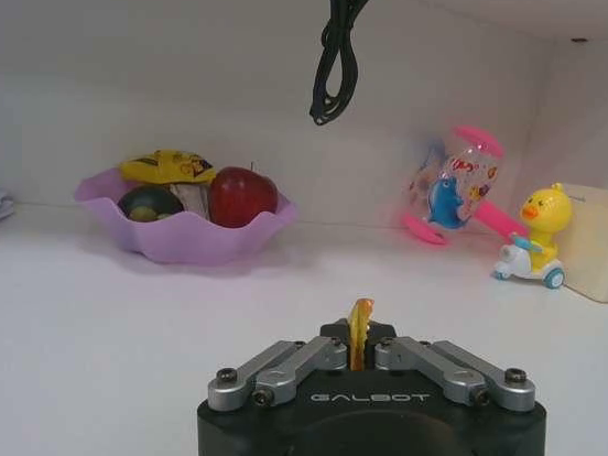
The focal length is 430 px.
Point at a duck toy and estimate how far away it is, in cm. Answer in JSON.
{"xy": [529, 258], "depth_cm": 52.4}
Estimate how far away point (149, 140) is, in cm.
52.5
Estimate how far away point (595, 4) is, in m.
0.488
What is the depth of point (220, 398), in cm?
11.7
